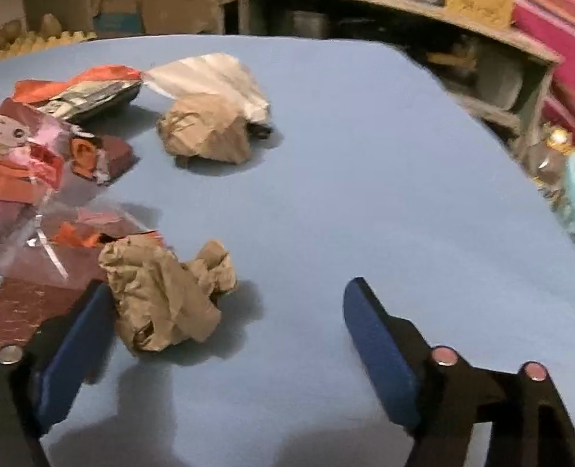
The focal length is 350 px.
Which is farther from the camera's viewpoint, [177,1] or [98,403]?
[177,1]

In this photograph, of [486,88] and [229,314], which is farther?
[486,88]

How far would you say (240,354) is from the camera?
0.435 ft

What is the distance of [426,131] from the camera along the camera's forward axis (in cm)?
28.1

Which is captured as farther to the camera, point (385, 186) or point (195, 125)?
point (385, 186)

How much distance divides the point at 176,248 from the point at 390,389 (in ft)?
0.402

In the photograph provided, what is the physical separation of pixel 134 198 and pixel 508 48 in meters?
0.868

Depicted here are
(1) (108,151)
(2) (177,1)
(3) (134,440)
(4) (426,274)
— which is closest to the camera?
(3) (134,440)

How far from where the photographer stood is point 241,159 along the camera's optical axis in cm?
21.9

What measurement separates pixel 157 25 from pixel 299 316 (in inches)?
29.19

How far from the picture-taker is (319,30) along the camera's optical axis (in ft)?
2.544

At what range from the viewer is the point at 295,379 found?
12.8 centimetres

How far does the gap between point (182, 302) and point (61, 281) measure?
2.39 inches

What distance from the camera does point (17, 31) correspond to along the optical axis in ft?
1.995

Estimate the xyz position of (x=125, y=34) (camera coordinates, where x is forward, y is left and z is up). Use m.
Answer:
(0.664, 0.363, 0.460)

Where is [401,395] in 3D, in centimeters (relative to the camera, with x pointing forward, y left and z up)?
(7.5, -2.8, -3.8)

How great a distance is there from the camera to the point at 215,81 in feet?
0.739

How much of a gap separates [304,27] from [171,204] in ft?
2.520

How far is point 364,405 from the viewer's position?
0.122 metres

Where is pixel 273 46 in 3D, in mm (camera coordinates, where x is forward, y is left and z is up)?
(408, 10, 235)

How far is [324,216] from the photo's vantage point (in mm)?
194

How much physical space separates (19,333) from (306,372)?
0.114 meters

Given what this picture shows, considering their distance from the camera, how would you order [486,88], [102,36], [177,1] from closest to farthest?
[177,1], [102,36], [486,88]
